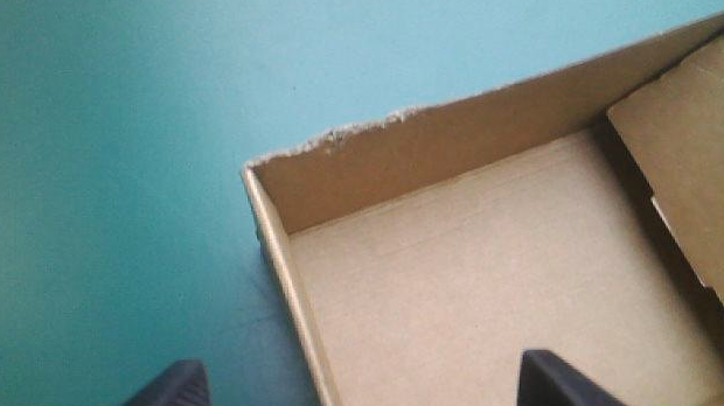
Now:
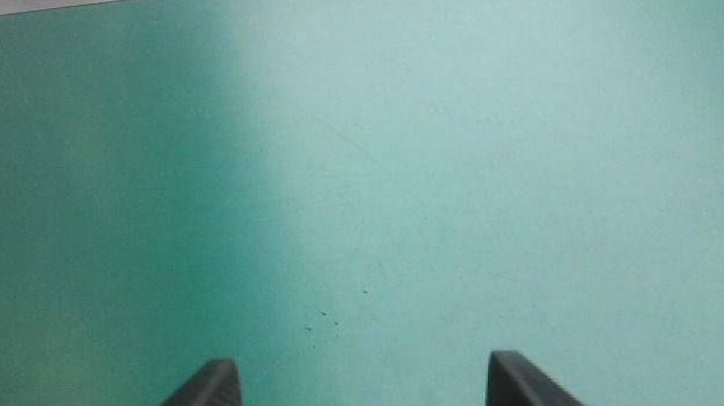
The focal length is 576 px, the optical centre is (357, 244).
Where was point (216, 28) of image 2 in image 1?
[20, 35]
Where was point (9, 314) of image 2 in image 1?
out of view
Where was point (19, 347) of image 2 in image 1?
out of view
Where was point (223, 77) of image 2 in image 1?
[38, 140]
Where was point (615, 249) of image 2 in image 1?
out of view
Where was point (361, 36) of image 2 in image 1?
[235, 51]
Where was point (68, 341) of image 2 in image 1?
out of view
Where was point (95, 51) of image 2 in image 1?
out of view
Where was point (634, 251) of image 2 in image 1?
out of view
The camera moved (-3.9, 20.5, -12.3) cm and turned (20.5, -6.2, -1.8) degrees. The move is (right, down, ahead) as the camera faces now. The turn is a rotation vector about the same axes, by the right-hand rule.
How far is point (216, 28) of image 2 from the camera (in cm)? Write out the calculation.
Match in image 1: (20, 35)
Lens distortion: small
Corrected for the turn = (20, 35) rotated by (-20.5, 6.2, 1.8) degrees = (119, 246)
Parallax in y = 246 - 28 = 218 px
Pixels from centre = 246 - 244 = 2 px
Depth = (focal length × move down - pixels from centre × move ahead) / parallax = (576 × 20.5 - 2 × (-12.3)) / 218 = (11808 - (-24.6)) / 218 = 11832.6 / 218 = 54.3 cm
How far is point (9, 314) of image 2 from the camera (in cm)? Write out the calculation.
Match in image 1: out of view, so can't triangulate
Estimated depth ≈ 34.6 cm
